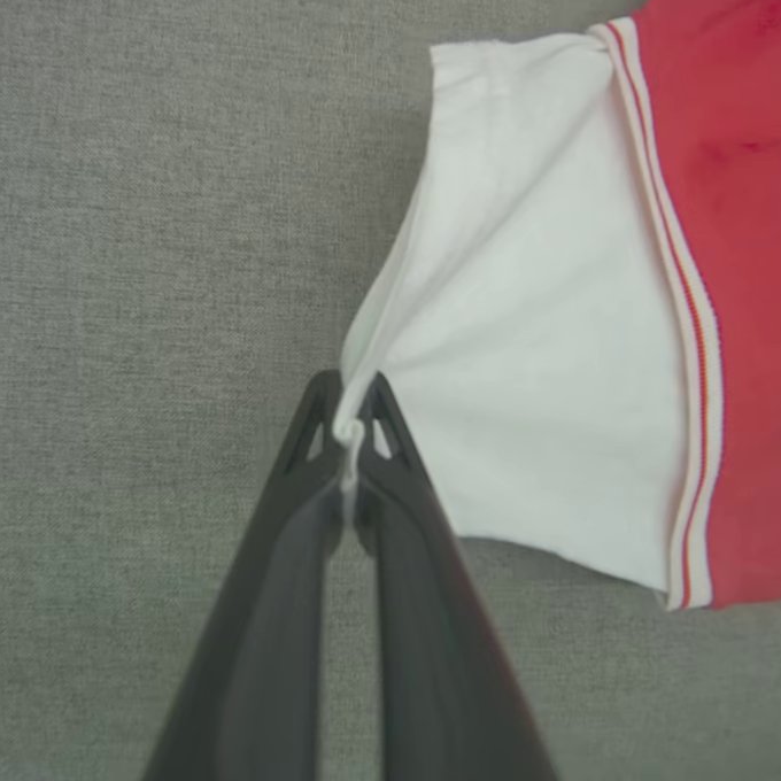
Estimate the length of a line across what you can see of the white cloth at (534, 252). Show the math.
Real size ≈ 14.6 cm
Edge pixels: (494, 537), (565, 35)
Apparent size = sqrt((565 - 494)^2 + (537 - 35)^2) = 507 px
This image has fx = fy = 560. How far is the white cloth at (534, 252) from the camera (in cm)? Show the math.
Depth = focal length * real size / apparent size = 560 * 14.6 / 507 = 16.1 cm
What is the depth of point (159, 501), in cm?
15.3
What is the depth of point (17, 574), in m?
0.147
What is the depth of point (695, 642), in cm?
17.4
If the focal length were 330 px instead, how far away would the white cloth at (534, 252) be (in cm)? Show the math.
Depth = focal length * real size / apparent size = 330 * 14.6 / 507 = 9.5 cm
